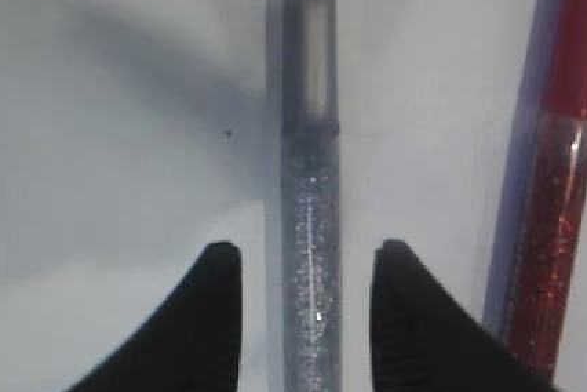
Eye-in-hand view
- Is the gripper pointing at the silver glitter glue pen tightly enough, meaning within 2 inches?
- yes
- how far is the silver glitter glue pen in front of gripper along the direction its pointing
- 1.6 inches
